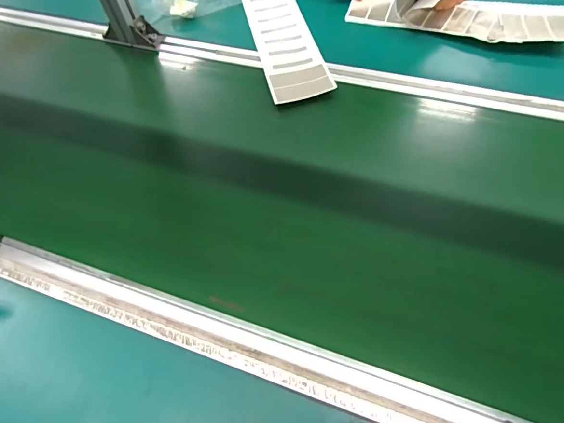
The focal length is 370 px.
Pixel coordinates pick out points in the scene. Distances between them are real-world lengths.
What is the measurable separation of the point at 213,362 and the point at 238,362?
2.7cm

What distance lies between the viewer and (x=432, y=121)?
55.8 centimetres

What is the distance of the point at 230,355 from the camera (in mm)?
401

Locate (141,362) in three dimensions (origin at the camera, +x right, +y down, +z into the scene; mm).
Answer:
(-151, 163, 407)

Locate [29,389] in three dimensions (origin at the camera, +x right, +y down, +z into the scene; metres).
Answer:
(-0.271, 0.191, 0.407)

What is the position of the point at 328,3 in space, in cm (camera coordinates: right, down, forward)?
(9.1, -40.9, 72.5)

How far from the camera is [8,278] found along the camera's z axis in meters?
0.474

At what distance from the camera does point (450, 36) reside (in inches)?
25.02

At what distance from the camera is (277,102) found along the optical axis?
0.587 m

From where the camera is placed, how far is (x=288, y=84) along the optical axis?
1.975 ft

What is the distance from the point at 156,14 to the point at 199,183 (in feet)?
1.390

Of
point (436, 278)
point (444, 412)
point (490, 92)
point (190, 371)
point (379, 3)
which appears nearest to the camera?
point (444, 412)

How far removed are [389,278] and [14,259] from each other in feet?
1.577

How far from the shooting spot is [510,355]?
409 millimetres

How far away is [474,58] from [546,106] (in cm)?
14.4

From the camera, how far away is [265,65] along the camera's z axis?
2.080 feet

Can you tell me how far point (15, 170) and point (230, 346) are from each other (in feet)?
1.495

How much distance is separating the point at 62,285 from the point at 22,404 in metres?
0.130

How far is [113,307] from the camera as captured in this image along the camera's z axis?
441 mm

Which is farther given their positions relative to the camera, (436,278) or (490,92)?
(490,92)

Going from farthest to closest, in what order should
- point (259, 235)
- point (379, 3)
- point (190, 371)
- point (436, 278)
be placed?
1. point (379, 3)
2. point (259, 235)
3. point (436, 278)
4. point (190, 371)

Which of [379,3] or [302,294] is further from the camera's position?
[379,3]
